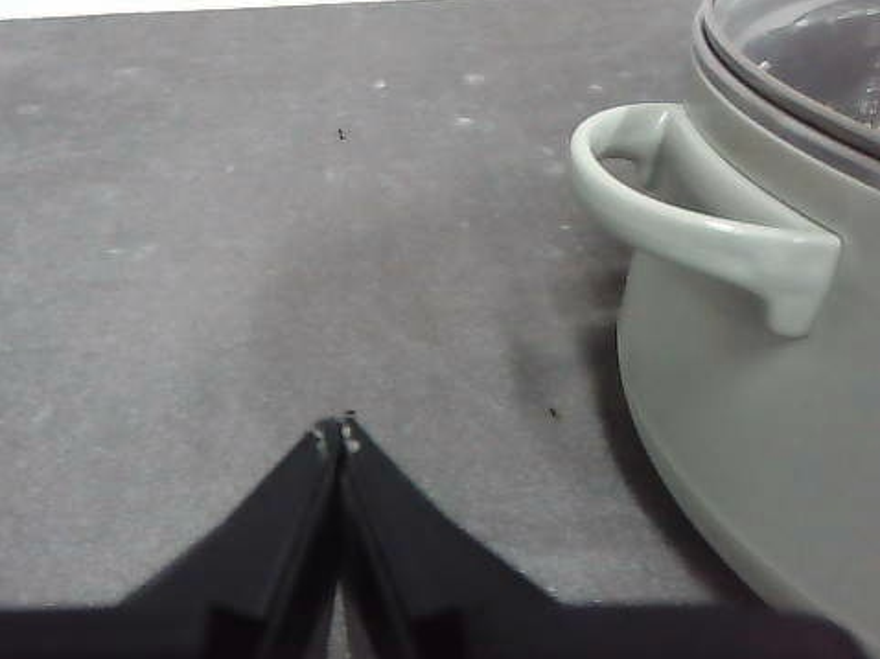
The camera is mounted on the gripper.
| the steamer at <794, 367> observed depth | 18.3 cm |
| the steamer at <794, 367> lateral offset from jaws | right 10.0 cm |
